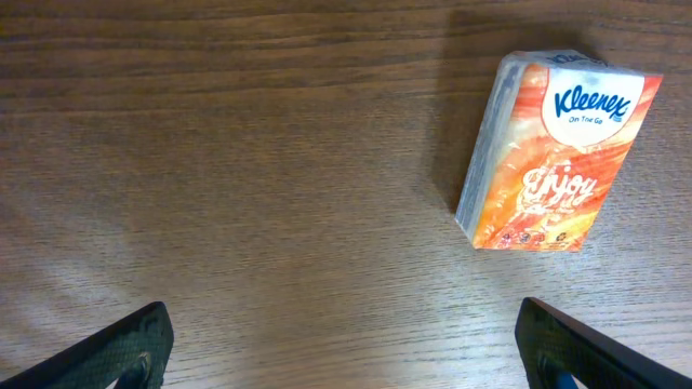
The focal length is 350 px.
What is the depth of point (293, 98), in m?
0.14
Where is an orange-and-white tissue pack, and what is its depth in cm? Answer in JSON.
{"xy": [570, 102], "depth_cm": 11.8}
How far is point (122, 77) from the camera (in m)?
0.13
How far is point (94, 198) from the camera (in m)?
0.15
